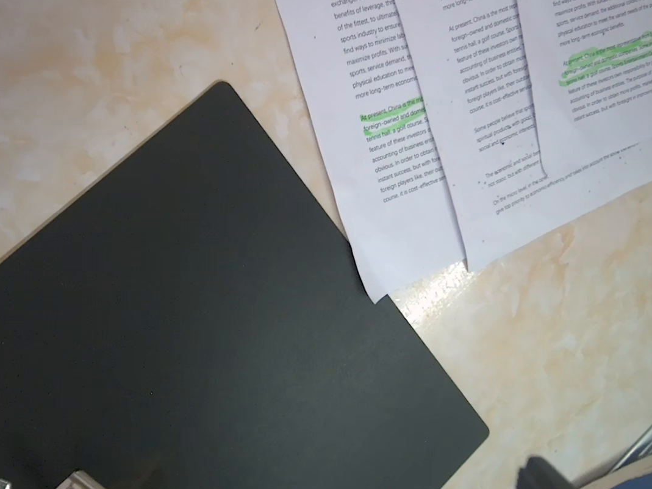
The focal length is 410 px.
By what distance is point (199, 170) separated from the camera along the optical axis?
23.8 centimetres

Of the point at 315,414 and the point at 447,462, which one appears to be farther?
the point at 447,462

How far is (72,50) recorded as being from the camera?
215 mm

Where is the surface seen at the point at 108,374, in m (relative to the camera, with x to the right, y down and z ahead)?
(-0.124, 0.069, 0.238)

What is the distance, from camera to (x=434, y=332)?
0.963 ft

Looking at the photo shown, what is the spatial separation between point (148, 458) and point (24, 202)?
0.501ft

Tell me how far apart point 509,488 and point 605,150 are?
26.7 centimetres

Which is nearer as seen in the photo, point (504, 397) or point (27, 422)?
point (27, 422)

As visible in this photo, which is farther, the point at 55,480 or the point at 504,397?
the point at 504,397

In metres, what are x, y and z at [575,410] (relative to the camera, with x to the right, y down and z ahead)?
(0.213, 0.132, 0.340)

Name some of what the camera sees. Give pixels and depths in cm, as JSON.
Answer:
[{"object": "folder", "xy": [183, 294], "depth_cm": 24.4}]

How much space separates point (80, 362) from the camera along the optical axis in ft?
0.77

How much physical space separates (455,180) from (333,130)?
3.60 inches

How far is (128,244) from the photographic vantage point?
9.16 inches

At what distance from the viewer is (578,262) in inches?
12.66

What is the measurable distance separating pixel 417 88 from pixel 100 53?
0.603 feet

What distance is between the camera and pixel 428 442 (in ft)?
0.99

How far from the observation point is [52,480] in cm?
23.8
